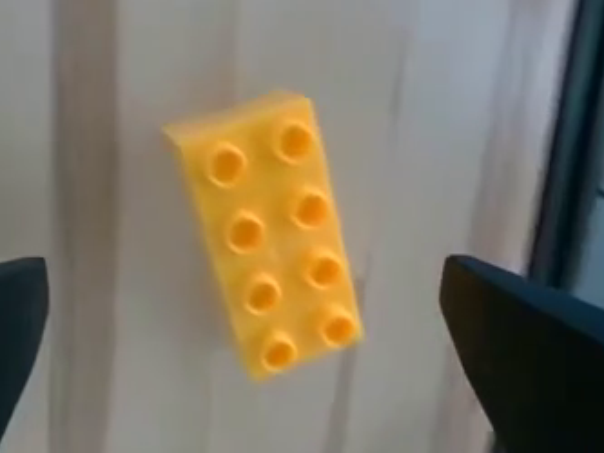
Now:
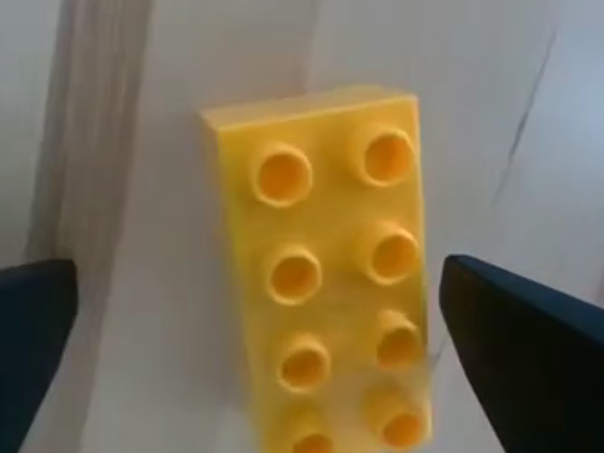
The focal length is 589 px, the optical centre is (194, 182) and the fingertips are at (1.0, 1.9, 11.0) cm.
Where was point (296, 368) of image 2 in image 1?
[258, 298]
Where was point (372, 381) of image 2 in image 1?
[312, 297]
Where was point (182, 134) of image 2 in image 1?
[152, 141]
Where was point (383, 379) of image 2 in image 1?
[319, 295]
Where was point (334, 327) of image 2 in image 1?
[279, 264]
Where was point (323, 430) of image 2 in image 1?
[284, 338]
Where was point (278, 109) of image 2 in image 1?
[217, 119]
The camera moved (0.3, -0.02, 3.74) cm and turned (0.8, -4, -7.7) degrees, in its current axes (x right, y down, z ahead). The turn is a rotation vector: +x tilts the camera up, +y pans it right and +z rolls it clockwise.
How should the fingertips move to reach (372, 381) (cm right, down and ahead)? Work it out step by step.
Match in image 1: (312, 297)
Lens distortion: small
Without the rotation = (312, 297) rotated by (-0.8, 4, 7.7) degrees = (338, 325)
Shift in y = 325 - 381 = -56 px
Pixels from centre = 325 - 182 = 143 px
Depth = (focal length × move down - pixels from centre × move ahead) / shift = (589 × (-0.02) - 143 × 3.74) / (-56) = (-11.78 - 534.82) / (-56) = -546.6 / (-56) = 9.8 cm
Right of the camera = (x - centre x) × depth / focal length = (372 - 194) × 9.8 / 589 = 3.0 cm
Down from the camera = (y - centre y) × depth / focal length = (381 - 182) × 9.8 / 589 = 3.3 cm
From the fingertips = (right, down, depth) - fingertips = (3.0, 3.3, 9.8) - (1.0, 1.9, 11.0) = (2.0, 1.4, -1.2) cm
Between the fingers? yes
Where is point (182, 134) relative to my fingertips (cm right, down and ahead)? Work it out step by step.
Match in image 1: (152, 141)
Lens distortion: small, but the point shifts too little to triangulate reliably
Depth ≈ 10.3 cm
Right of the camera = (x - centre x) × depth / focal length = (182 - 194) × 10.3 / 589 = -0.2 cm
Down from the camera = (y - centre y) × depth / focal length = (134 - 182) × 10.3 / 589 = -0.8 cm
From the fingertips = (right, down, depth) - fingertips = (-0.2, -0.8, 10.3) - (1.0, 1.9, 11.0) = (-1.2, -2.7, -0.7) cm
Between the fingers? no
